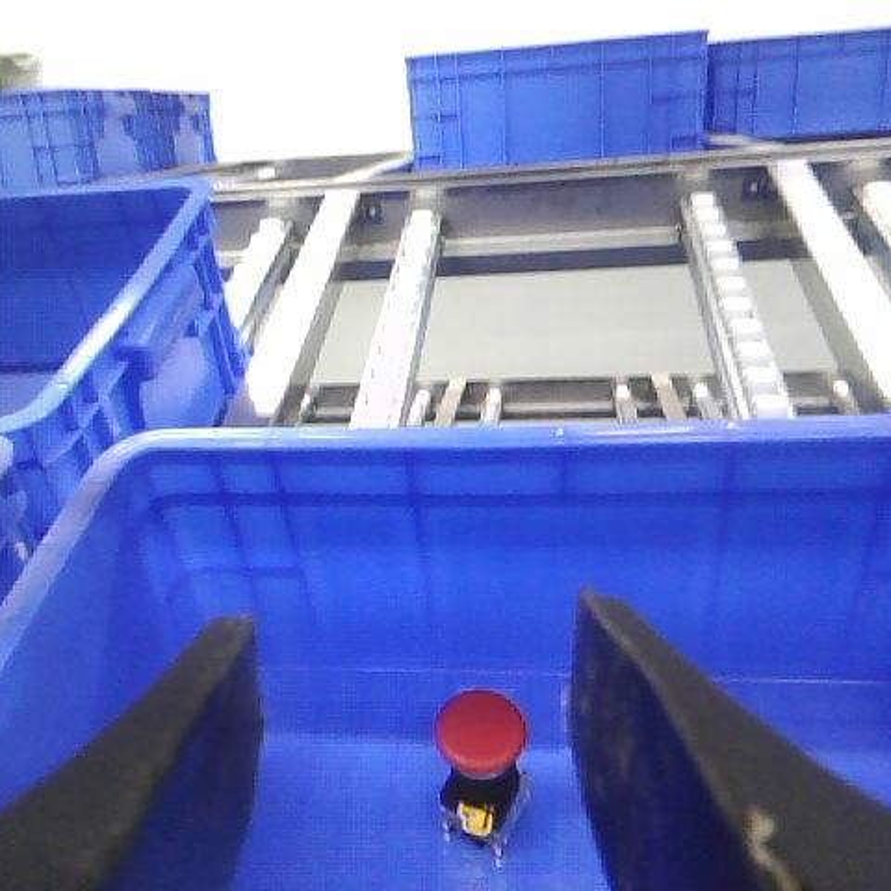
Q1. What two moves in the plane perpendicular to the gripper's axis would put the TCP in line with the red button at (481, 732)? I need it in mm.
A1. Right: 33 mm, down: 183 mm.

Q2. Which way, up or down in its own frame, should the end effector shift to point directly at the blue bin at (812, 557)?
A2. Down.

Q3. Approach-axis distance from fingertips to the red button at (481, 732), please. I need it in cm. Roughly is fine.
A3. 21 cm.

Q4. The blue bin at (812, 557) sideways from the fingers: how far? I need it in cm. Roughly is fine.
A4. Right: 19 cm.

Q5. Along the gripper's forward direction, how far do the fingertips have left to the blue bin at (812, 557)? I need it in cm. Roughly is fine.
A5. 27 cm.

